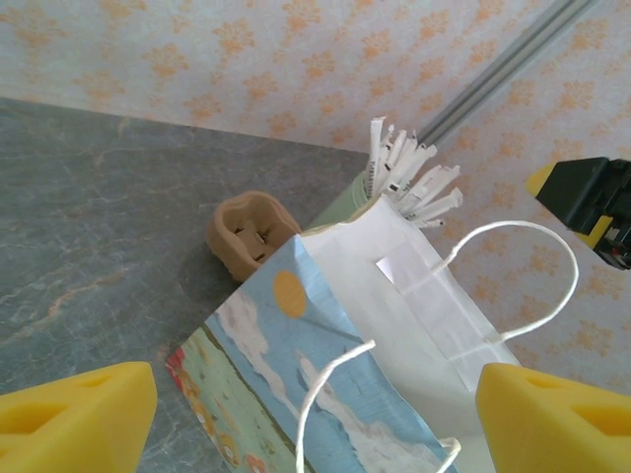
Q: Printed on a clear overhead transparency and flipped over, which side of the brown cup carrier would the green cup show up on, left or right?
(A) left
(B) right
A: (A) left
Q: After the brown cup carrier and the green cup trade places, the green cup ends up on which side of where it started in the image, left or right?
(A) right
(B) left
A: (B) left
